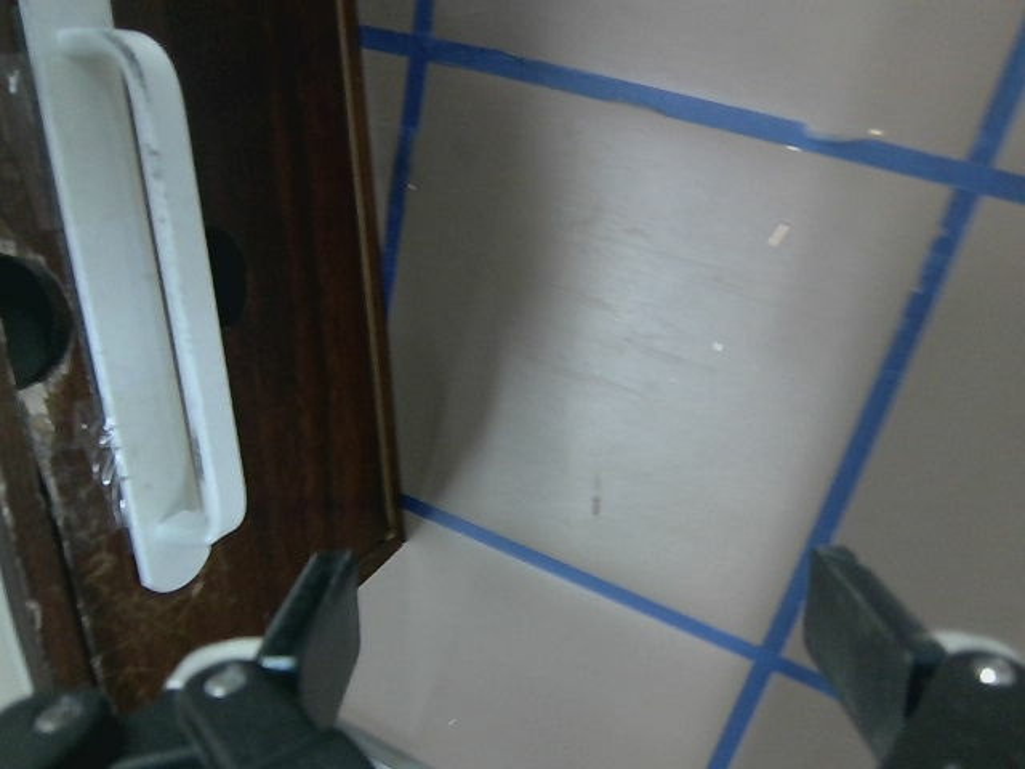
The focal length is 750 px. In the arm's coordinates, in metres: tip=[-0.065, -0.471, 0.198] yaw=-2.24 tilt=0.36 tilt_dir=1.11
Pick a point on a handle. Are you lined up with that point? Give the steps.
Handle: pixel (143, 322)
Spot straight below the gripper: (713, 351)
Offset right in the image ≈ -0.159 m
Offset up in the image ≈ 0.035 m
Image right, in the arm's axes = (cos(yaw), sin(yaw)) = (cos(-2.24), sin(-2.24)) = (-0.620, -0.784)
Image up, in the arm's axes = (-sin(yaw), cos(yaw)) = (0.784, -0.620)
Move = offset right × image right + offset up × image up = -0.159 × (-0.620, -0.784) + 0.035 × (0.784, -0.620) = (0.126, 0.103) m
New position = tip + move = (-0.065, -0.471) + (0.126, 0.103) = (0.061, -0.368) m
Distance to move = √(0.126² + 0.103²) = 0.163 m
Lined up (within 0.02 m)? 0.163 ≥ 0.02, so no
